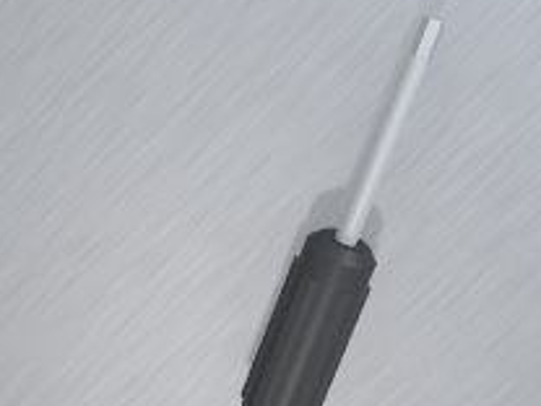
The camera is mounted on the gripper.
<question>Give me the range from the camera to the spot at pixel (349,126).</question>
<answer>Around 25.3 centimeters.</answer>
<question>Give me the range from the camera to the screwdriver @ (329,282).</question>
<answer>Around 24.6 centimeters.</answer>
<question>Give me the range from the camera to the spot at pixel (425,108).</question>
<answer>Around 25.1 centimeters.</answer>
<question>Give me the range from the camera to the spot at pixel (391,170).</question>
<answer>Around 25.7 centimeters.</answer>
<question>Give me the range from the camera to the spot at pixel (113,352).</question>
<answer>Around 27.9 centimeters.</answer>
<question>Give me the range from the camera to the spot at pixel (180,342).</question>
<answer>Around 27.7 centimeters.</answer>
